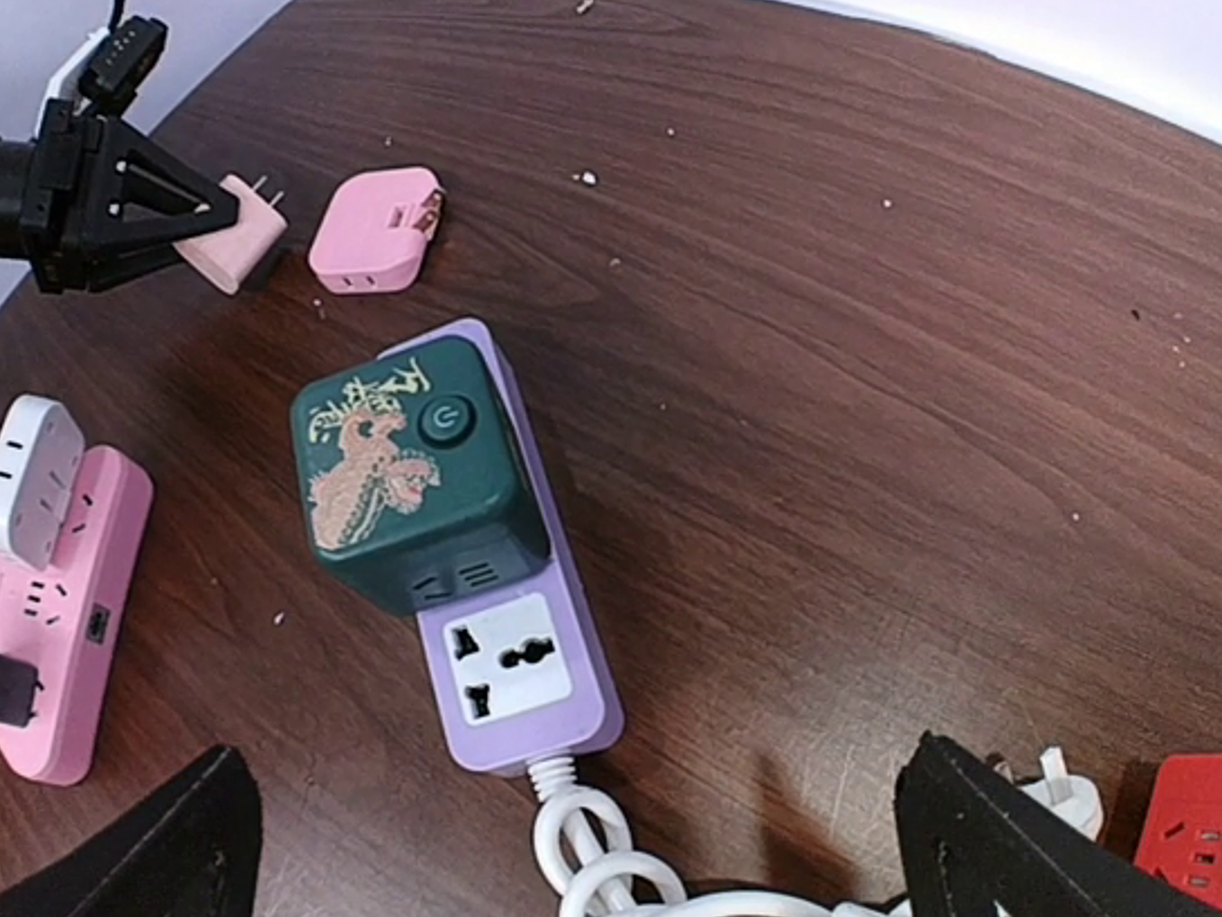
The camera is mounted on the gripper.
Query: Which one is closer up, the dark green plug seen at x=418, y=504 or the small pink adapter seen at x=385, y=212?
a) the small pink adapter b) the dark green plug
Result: b) the dark green plug
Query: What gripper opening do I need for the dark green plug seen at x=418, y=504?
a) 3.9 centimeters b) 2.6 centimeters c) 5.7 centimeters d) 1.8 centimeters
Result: c) 5.7 centimeters
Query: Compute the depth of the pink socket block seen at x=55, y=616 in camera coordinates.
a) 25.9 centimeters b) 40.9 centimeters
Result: a) 25.9 centimeters
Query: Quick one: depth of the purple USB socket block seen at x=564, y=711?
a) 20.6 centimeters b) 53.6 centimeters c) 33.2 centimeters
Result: a) 20.6 centimeters
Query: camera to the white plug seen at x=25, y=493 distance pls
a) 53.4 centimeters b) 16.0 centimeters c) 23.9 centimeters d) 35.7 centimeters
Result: c) 23.9 centimeters
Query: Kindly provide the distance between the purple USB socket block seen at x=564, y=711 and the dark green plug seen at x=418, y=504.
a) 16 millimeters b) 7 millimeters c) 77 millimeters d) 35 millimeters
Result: c) 77 millimeters
